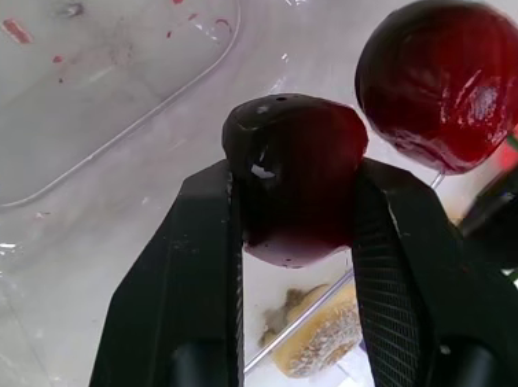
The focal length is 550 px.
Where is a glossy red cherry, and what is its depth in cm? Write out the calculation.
Location: (449, 72)
Edge pixels: (390, 142), (500, 12)
Span in pixels = sqrt((500 - 390)**2 + (142 - 12)**2) = 170 px
Physical span ~ 2.9 cm
Depth = focal length * physical span / span in pixels = 550 * 2.9 / 170 = 9.4 cm
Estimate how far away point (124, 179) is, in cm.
17.5
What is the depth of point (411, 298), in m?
0.064
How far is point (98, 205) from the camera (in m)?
0.174
